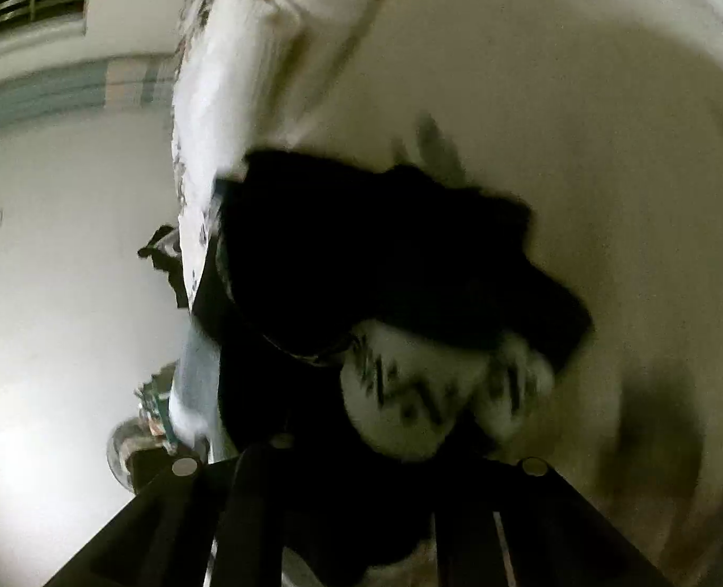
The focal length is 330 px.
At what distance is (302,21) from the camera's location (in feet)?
0.444

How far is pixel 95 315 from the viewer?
1278 millimetres

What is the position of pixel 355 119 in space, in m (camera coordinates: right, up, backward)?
(-0.002, 0.073, -0.123)

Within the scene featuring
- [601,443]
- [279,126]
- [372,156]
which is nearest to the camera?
[601,443]

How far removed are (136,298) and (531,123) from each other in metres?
1.860

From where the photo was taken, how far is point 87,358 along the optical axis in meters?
1.217

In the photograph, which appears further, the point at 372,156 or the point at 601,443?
the point at 372,156

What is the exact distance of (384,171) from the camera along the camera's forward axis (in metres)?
0.114

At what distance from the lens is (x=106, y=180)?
1368 millimetres

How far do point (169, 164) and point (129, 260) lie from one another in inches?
24.94

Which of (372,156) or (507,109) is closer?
(507,109)

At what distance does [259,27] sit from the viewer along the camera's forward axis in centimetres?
13.1

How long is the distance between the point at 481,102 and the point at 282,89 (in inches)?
5.49

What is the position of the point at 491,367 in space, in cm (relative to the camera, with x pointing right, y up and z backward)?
(3.4, -2.0, -8.1)

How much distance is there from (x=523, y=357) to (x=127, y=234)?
1.956 metres

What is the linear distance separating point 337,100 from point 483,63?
76mm

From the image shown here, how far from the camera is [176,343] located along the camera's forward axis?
1.565 meters

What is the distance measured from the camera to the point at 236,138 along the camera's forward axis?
20.4 cm

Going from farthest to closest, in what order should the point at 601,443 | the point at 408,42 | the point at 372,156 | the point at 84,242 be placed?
the point at 84,242
the point at 372,156
the point at 408,42
the point at 601,443

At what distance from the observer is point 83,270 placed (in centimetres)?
126.5

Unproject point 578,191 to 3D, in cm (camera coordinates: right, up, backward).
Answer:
(5.2, 2.5, -6.3)

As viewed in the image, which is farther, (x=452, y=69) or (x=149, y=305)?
(x=149, y=305)

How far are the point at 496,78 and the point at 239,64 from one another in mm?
161
